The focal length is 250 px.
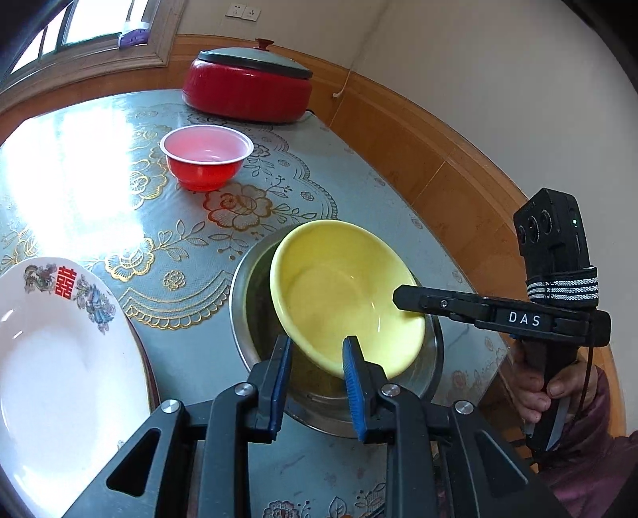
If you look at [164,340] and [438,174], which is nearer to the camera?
[164,340]

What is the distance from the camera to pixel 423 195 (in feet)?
3.624

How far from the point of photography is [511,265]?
2.621 feet

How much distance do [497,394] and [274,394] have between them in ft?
3.720

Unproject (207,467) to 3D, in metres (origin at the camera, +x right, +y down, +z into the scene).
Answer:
(-0.028, 0.048, 0.043)

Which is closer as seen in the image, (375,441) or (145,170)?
(375,441)

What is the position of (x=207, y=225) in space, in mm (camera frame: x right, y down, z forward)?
(-118, -57, 243)

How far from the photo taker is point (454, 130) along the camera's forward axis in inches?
33.92

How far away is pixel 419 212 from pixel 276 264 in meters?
1.193

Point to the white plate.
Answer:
(64, 283)

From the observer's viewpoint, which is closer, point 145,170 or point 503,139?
point 145,170

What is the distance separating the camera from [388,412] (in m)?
0.070

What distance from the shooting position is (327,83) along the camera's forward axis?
1.208 meters

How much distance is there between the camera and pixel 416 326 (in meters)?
0.173

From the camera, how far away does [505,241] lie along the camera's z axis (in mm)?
804

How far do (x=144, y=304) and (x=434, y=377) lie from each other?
0.803ft

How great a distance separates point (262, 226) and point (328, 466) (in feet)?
0.824

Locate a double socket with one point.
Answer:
(242, 12)

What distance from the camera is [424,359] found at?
0.598ft
